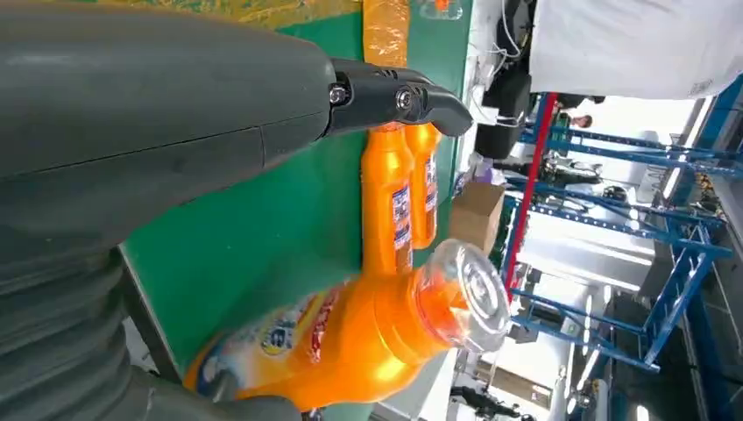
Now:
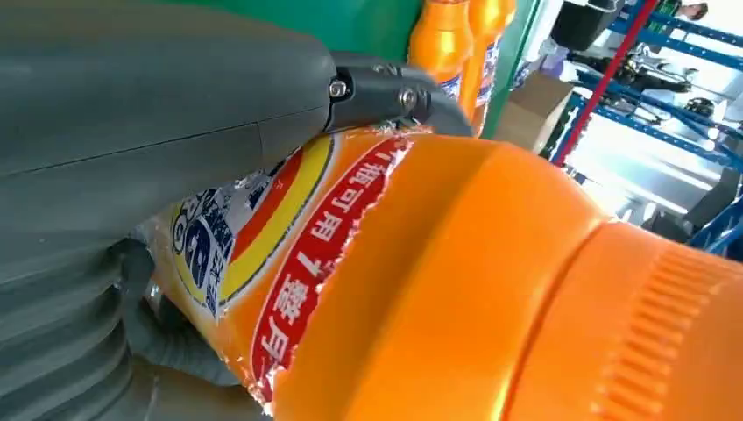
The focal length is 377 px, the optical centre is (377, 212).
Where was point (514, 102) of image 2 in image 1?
[458, 206]
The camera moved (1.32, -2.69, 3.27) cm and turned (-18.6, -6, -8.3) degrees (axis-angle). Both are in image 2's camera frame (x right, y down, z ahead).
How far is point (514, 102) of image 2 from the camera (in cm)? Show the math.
Match in image 1: (458, 206)
Lens distortion: small
Corrected for the turn = (458, 206) rotated by (18.6, 6, 8.3) degrees = (516, 93)
Disparity in y = 93 − 102 = -9 px, too small to triangulate
Depth ≈ 87.7 cm
